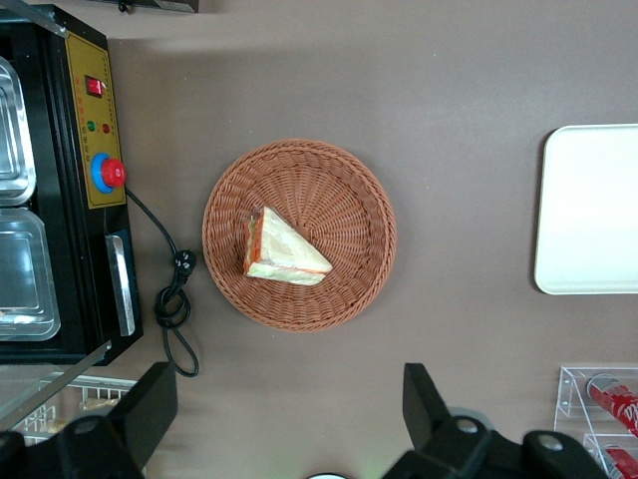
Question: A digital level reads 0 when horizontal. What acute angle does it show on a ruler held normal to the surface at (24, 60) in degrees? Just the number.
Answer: 86

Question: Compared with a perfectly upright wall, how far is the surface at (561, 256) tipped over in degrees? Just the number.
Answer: 89

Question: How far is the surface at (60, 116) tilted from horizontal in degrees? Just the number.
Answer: 23

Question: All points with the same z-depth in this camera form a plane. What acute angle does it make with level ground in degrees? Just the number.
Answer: 10

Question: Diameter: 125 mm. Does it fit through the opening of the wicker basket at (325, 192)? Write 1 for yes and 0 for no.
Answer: 1

